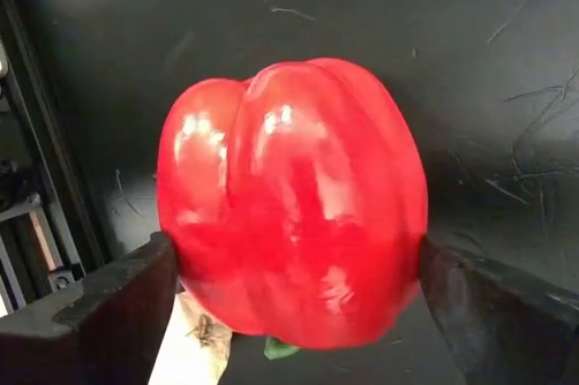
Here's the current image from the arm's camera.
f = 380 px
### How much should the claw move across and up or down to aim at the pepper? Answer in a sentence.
Getting the TCP in line with the pepper takes 4 millimeters to the left and 20 millimeters up.

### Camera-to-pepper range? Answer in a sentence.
In camera coordinates, the pepper has a depth of 91 millimeters.

